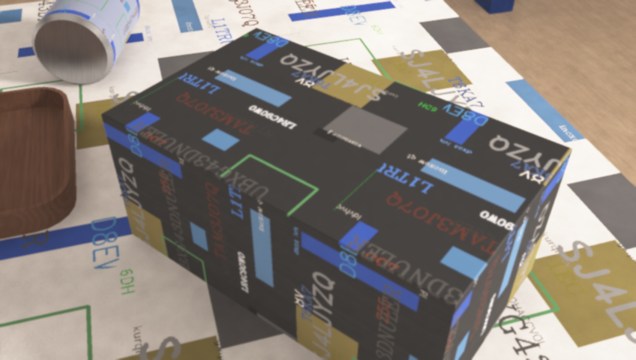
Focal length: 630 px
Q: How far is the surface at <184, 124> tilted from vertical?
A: Roughly 90°.
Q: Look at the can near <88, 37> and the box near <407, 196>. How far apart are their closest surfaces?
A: Roughly 16.5 cm.
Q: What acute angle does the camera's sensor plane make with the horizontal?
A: Roughly 49°.
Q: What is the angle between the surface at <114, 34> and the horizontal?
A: Roughly 77°.
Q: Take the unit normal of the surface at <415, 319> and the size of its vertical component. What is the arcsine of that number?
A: Roughly 0°.
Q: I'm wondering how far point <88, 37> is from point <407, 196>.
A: Roughly 37.5 cm.
